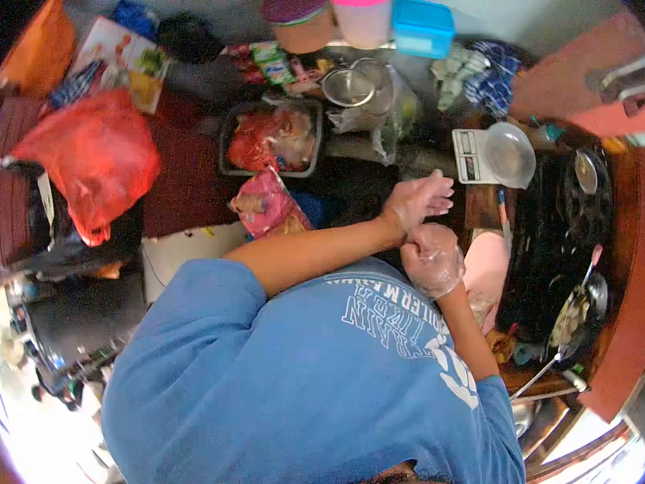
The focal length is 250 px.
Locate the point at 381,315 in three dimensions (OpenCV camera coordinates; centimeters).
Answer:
(7.2, 8.9, 28.8)

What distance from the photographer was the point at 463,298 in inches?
13.55

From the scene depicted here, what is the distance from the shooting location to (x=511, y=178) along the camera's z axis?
520 mm

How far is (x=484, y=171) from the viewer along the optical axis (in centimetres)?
54.9

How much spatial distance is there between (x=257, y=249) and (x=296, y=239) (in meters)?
0.063

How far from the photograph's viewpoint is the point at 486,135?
0.520 meters

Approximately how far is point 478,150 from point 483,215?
7.30 inches

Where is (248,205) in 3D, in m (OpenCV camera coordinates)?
(-0.279, -0.139, 0.909)

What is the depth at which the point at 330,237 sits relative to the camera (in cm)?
38.2

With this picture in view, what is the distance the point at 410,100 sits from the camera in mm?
725

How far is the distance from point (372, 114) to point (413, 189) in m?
0.483

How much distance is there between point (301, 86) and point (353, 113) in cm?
19.6

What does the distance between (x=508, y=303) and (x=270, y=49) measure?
979 millimetres

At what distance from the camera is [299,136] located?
2.714 ft

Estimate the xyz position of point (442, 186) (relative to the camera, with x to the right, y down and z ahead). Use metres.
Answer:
(0.202, -0.096, 0.378)

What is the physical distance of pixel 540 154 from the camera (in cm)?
45.7

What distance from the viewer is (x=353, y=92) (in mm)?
679
